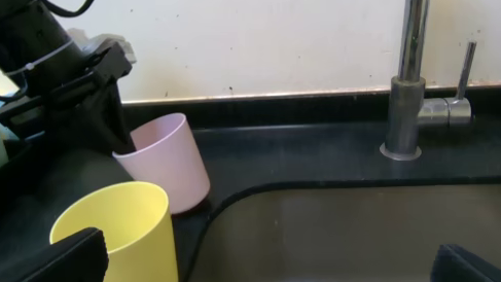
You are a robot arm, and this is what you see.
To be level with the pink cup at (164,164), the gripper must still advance 18.0 cm.
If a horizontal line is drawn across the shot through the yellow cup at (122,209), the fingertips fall below it.
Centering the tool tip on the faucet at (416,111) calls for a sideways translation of 16.2 cm to the right.
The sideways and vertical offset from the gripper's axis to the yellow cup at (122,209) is 12.0 cm to the left and 10.2 cm down.
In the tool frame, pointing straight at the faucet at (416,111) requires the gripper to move down.
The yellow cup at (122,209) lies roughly 20.8 cm from the fingertips.
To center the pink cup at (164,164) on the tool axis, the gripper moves 9.7 cm to the left and 8.7 cm down.
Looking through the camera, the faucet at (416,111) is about 38.3 cm away.
